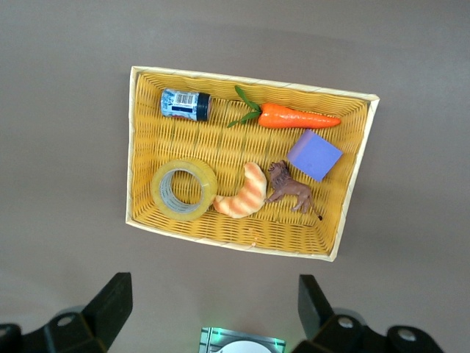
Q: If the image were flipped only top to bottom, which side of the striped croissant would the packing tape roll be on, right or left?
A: Left.
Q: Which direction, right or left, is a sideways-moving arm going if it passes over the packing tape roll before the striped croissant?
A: Right.
